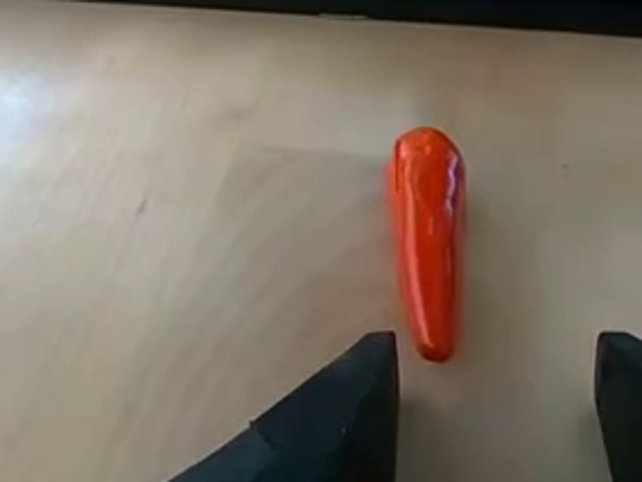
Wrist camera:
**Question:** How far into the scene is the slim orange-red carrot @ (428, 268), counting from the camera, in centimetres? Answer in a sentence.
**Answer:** The depth of the slim orange-red carrot @ (428, 268) is 9.9 centimetres.

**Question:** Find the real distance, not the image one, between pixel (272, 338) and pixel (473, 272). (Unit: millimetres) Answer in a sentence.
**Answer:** A straight line from pixel (272, 338) to pixel (473, 272) would be 32 millimetres long.

